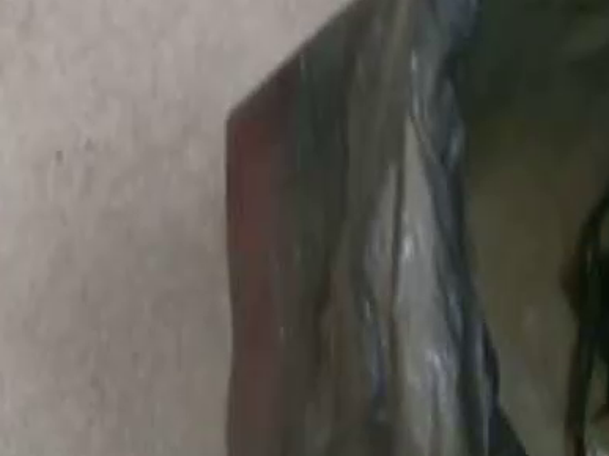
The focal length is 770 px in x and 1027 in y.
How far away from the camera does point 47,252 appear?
37.8cm

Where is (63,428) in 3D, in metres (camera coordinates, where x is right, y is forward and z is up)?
(-0.115, 0.361, -0.072)

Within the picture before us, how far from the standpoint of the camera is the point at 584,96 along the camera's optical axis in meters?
0.310

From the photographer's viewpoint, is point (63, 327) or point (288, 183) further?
point (63, 327)

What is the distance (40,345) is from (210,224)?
0.099 meters

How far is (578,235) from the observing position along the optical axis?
337mm

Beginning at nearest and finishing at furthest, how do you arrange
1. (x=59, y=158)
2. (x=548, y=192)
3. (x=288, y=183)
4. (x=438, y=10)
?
(x=438, y=10), (x=288, y=183), (x=548, y=192), (x=59, y=158)

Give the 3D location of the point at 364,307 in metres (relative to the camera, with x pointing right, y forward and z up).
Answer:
(0.010, 0.138, -0.010)

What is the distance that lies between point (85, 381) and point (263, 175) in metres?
0.178

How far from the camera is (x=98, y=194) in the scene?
1.288 ft

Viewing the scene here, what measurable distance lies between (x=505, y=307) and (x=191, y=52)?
0.641 ft

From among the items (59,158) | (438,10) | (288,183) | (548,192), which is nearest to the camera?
(438,10)

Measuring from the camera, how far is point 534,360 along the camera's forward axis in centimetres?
34.4

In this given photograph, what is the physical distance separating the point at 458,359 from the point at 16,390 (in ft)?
0.938

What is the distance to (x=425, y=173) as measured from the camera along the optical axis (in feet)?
0.440

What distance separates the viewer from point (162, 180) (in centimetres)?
40.5

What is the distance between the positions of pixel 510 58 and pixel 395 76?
16.5 centimetres

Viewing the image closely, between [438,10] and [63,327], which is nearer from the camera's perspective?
[438,10]

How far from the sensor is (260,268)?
0.754 ft

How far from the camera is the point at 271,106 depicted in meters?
0.237

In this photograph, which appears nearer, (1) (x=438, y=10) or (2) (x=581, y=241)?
(1) (x=438, y=10)

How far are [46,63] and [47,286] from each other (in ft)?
0.292

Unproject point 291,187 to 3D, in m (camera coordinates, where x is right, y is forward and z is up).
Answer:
(-0.004, 0.220, 0.009)
